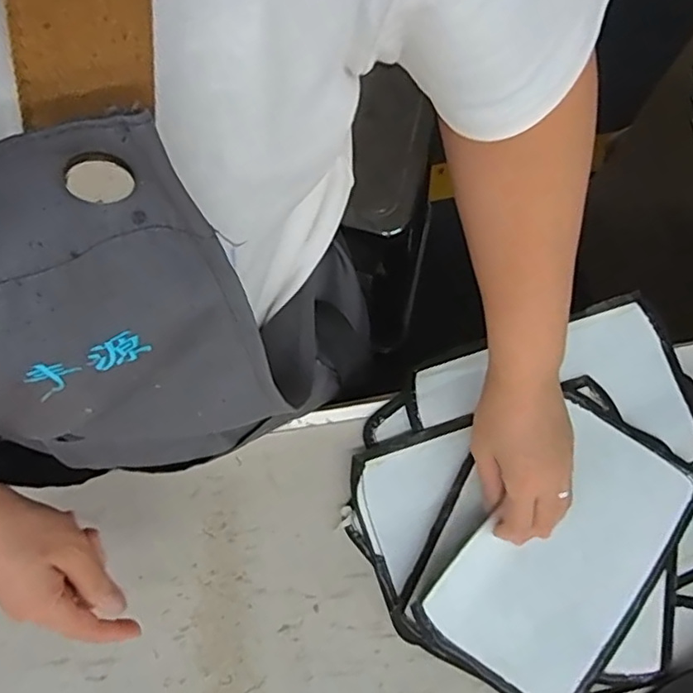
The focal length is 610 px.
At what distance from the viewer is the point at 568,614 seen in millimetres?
449

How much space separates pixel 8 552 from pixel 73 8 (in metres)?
0.327

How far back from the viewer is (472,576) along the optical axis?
44.9 cm

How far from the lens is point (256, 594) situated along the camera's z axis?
0.465m

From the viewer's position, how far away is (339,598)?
0.465 meters

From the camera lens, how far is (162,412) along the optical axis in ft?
0.974

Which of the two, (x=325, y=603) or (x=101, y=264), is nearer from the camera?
(x=101, y=264)

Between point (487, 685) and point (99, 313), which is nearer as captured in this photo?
point (99, 313)

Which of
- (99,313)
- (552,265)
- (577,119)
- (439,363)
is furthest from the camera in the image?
(439,363)

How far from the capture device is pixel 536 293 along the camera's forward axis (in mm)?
377

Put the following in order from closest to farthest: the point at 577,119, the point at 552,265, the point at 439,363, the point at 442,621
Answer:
the point at 577,119 < the point at 552,265 < the point at 442,621 < the point at 439,363

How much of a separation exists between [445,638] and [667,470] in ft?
0.704

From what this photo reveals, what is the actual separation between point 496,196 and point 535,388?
132 mm

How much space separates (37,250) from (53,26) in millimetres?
50

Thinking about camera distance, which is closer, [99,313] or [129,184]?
[129,184]

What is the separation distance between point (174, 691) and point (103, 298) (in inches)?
15.58

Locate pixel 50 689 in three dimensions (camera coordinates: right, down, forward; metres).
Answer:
(-0.222, 0.257, 0.447)

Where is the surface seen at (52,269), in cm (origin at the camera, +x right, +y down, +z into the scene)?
(-7.4, -1.9, 15.4)

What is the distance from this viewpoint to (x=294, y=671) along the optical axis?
45.0 centimetres

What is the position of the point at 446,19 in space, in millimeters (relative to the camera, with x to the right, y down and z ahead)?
(29, -97, 182)

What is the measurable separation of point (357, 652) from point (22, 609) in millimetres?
236

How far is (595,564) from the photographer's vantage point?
457mm

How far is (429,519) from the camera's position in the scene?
0.468 m
